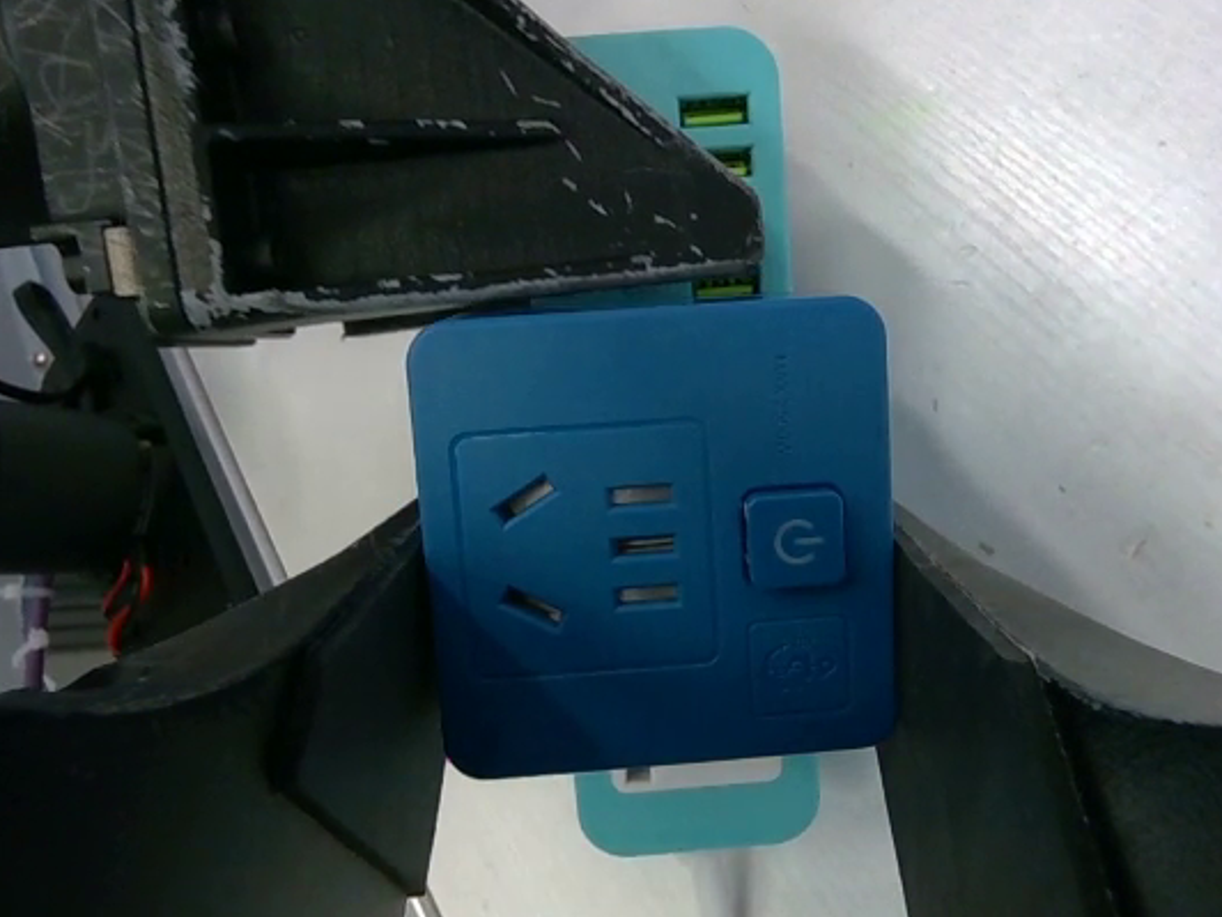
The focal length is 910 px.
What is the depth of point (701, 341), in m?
0.11
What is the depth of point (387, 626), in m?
0.10
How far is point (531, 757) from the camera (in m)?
0.11
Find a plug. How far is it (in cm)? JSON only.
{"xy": [658, 520], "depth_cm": 11.1}
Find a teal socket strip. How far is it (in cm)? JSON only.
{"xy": [708, 79], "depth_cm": 15.8}
